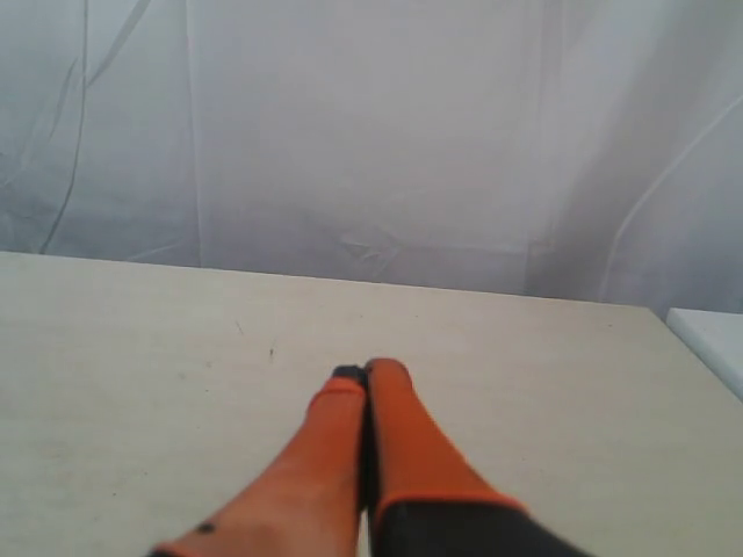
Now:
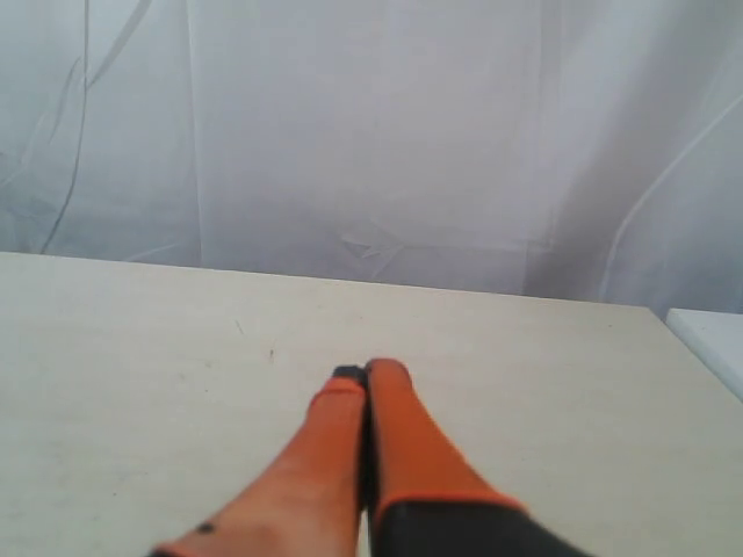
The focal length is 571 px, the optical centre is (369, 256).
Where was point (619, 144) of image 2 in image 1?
[619, 144]
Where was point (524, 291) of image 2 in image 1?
[525, 291]
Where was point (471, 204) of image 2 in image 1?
[471, 204]
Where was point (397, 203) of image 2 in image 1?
[397, 203]
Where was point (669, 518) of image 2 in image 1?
[670, 517]
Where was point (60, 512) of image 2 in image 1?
[59, 512]
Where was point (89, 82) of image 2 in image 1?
[89, 82]
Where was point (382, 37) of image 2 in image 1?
[382, 37]
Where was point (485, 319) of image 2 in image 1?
[485, 319]
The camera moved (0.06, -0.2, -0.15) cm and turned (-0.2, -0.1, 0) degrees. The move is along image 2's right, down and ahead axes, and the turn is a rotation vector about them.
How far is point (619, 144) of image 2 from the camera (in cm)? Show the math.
Same point in image 1: (619, 144)
Lens distortion: small
Corrected for the turn = (619, 144) rotated by (0.2, 0.1, 0) degrees = (620, 142)
Parallax in y = 142 - 144 = -2 px, too small to triangulate
Depth by eye: about 79.3 cm
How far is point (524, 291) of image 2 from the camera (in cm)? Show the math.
Same point in image 1: (525, 291)
Lens distortion: small
Corrected for the turn = (525, 291) rotated by (0.2, 0.1, 0) degrees = (526, 289)
Parallax in x = 526 - 524 = 2 px, too small to triangulate
Depth by eye: about 87.7 cm
